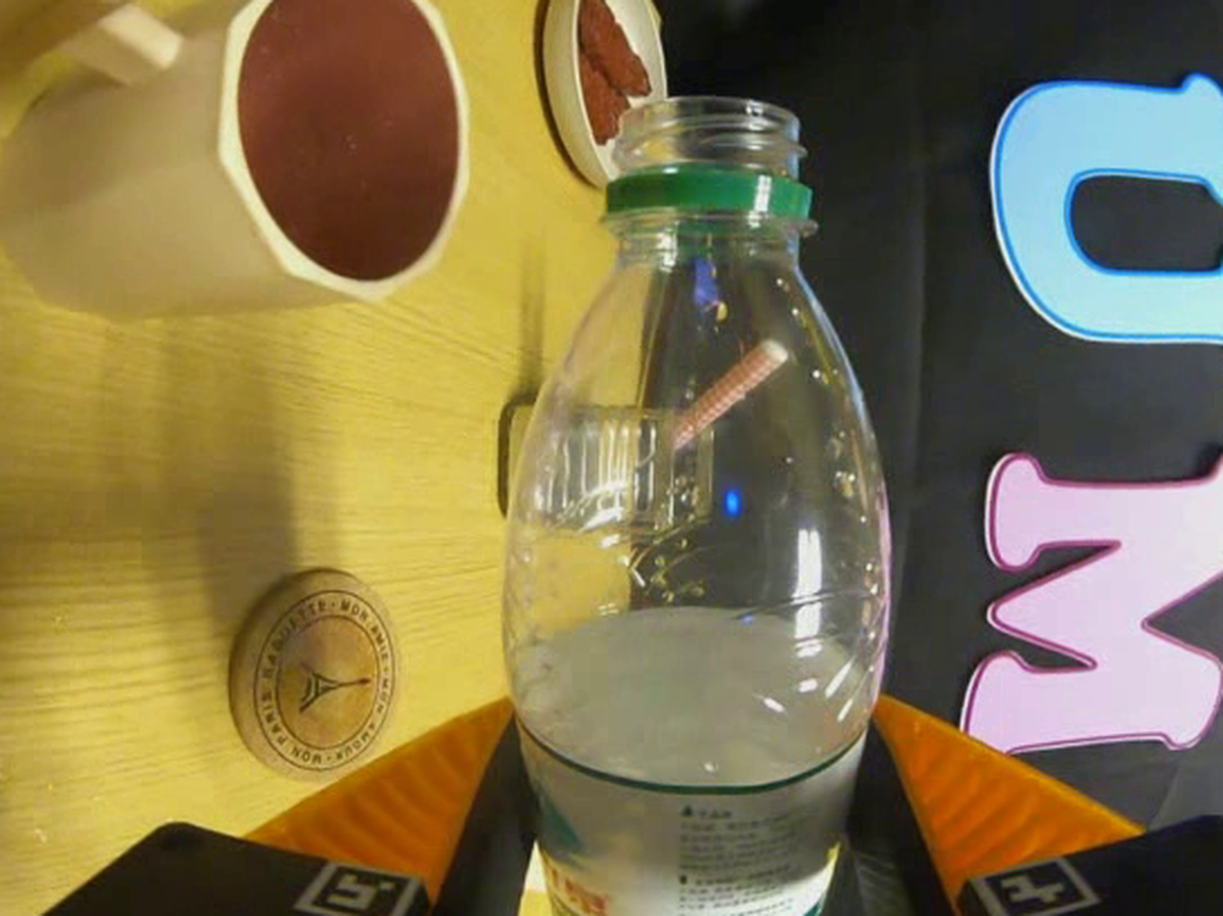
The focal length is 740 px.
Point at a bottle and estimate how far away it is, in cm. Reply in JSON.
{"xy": [694, 575], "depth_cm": 9.5}
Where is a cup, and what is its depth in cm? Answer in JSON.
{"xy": [245, 182], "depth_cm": 8.0}
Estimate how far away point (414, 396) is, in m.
0.293
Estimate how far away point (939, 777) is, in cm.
10.3
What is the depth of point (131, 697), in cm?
13.9
